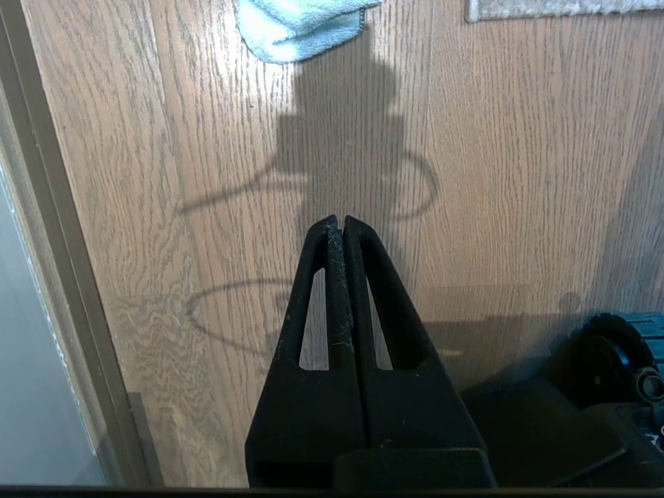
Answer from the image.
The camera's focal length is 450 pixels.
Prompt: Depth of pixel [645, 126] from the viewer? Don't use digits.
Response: Forty-six centimetres.

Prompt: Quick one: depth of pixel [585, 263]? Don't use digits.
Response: Fifty-two centimetres.

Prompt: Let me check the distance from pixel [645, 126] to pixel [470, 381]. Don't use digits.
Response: Thirty-four centimetres.

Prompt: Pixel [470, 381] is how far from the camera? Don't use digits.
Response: Fifty-nine centimetres.

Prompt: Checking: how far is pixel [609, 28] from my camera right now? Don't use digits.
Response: Forty-three centimetres.

